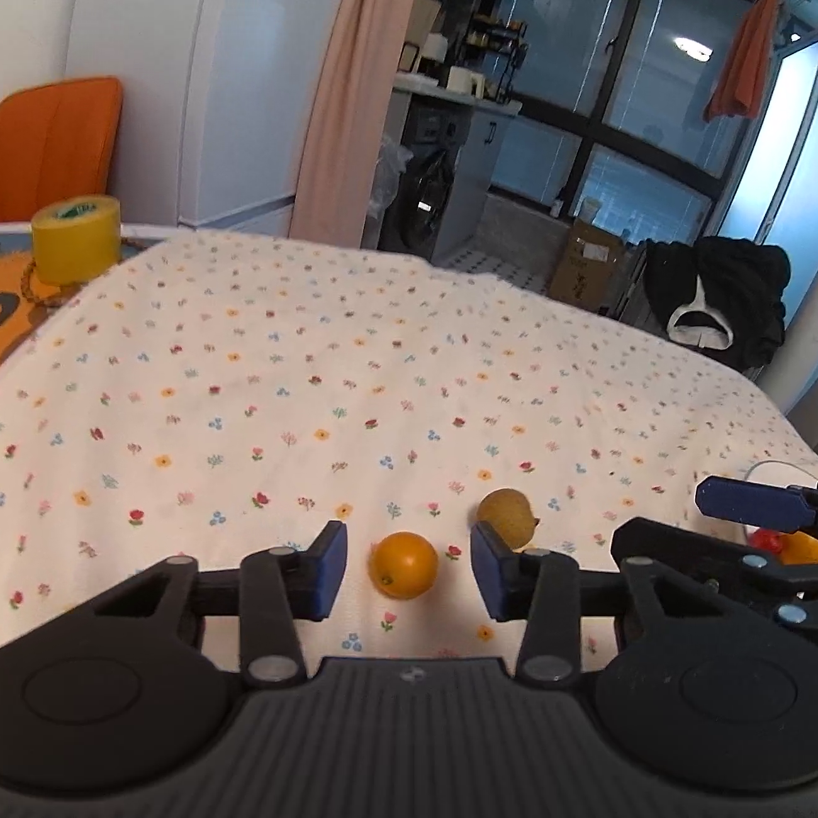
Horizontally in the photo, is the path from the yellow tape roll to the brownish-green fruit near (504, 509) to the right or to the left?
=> right
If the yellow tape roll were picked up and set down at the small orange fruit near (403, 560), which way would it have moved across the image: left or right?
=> right
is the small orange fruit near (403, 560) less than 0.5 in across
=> no
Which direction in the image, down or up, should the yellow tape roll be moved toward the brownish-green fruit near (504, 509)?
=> down
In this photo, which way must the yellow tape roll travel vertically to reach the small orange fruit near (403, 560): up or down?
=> down
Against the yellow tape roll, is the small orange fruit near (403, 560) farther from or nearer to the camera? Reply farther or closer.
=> closer
